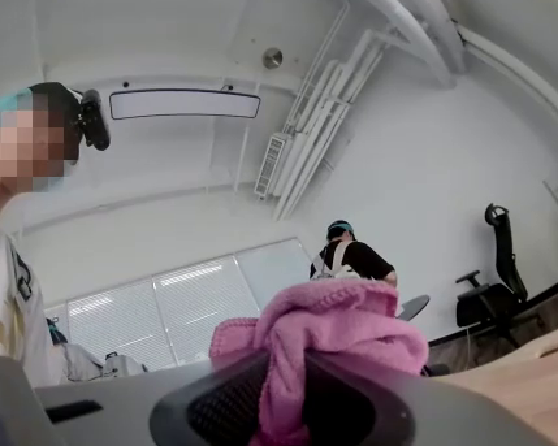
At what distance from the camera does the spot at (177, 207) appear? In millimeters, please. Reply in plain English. The spot at (177, 207) appears at a camera distance of 2680 millimeters.
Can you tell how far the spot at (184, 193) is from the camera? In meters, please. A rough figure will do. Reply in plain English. Relative to the camera, the spot at (184, 193) sits at a depth of 2.82 meters.
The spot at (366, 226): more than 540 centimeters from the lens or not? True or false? false
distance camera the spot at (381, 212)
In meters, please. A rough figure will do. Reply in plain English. The spot at (381, 212) sits 2.09 meters from the camera.
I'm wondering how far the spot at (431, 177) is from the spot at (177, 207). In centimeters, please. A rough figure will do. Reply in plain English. The straight-line distance between the spot at (177, 207) and the spot at (431, 177) is 310 centimeters.
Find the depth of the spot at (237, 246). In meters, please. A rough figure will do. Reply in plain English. Seen from the camera, the spot at (237, 246) lies at a depth of 2.63 meters.
